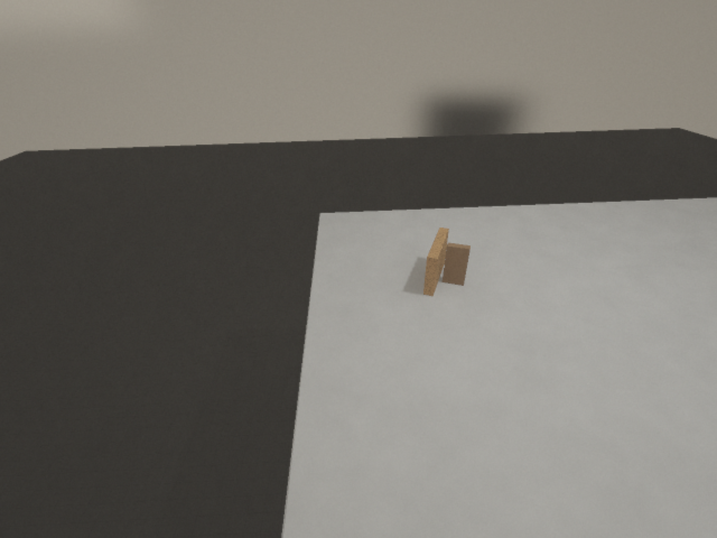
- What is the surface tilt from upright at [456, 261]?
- 0 deg
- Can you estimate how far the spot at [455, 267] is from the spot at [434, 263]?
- 65 mm
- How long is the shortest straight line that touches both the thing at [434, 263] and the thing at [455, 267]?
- 6 mm
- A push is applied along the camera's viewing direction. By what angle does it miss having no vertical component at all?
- 34 deg
